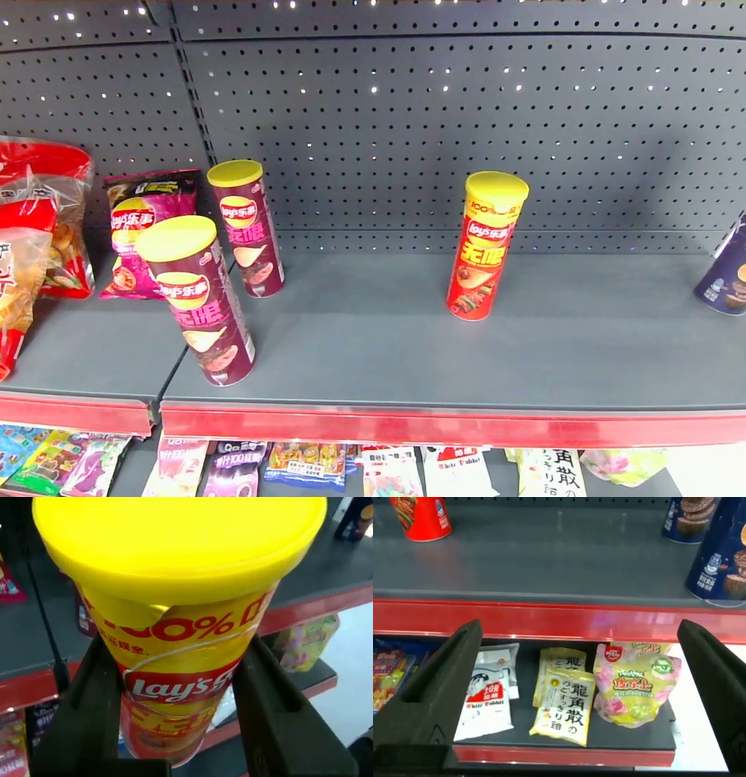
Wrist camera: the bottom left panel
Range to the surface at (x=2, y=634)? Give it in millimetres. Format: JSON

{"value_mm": 358}

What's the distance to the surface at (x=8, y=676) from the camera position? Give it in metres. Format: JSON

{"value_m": 0.31}

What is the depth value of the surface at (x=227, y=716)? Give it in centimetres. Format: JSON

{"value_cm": 82}

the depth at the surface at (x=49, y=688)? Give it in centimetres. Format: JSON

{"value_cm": 33}

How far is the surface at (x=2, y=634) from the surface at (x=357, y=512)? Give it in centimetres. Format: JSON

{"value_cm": 83}

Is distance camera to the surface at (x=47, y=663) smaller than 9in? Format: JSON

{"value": false}

